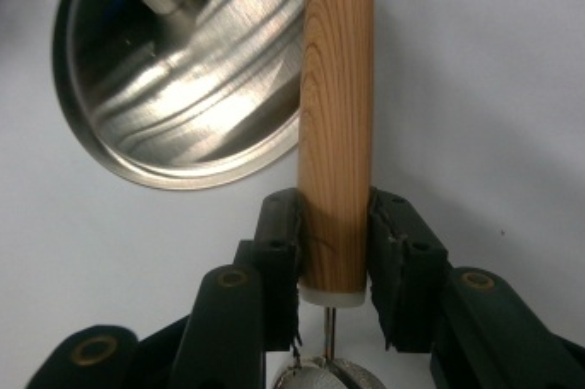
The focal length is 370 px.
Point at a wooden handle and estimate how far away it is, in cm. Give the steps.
Position in the image: (335, 115)
Edges: (299, 152), (369, 154)
Size in the image = √((369 - 299)² + (154 - 152)²) = 70 px
Real size ≈ 1.8 cm
Depth = focal length × real size / size in the image = 370 × 1.8 / 70 = 9.5 cm
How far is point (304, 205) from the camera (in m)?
0.099
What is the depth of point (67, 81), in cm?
17.0
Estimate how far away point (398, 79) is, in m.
0.135
